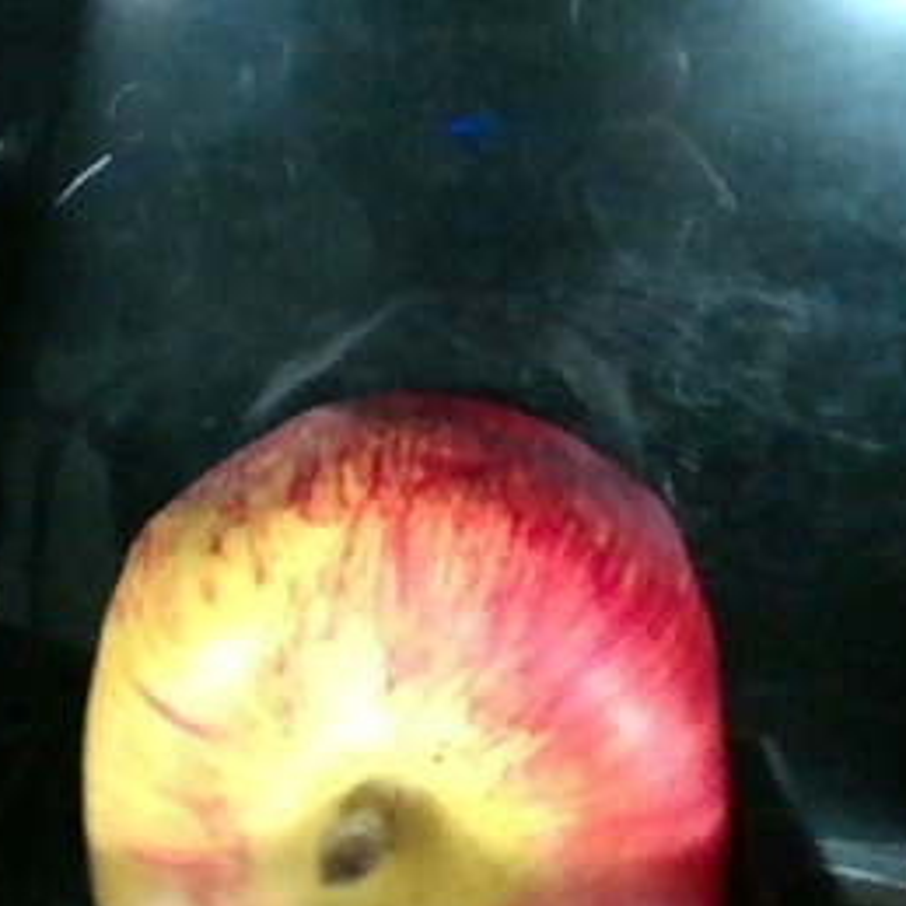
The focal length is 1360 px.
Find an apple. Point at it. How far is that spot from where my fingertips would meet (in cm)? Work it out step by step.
Where the fingertips would meet: pixel (377, 832), depth ≈ 16.4 cm
Apple: pixel (407, 802), depth ≈ 11.5 cm
Ahead = object depth - fingertip depth = 11.5 - 16.4 = -4.9 cm
Right of the fingertips ≈ 0.6 cm
Down from the fingertips ≈ -2.1 cm
Distance = √(ahead² + right² + down²) = √((-4.9)² + 0.6² + (-2.1)²) = 5.4 cm
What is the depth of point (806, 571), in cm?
18.3
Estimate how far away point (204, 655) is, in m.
0.116
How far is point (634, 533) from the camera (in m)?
0.135
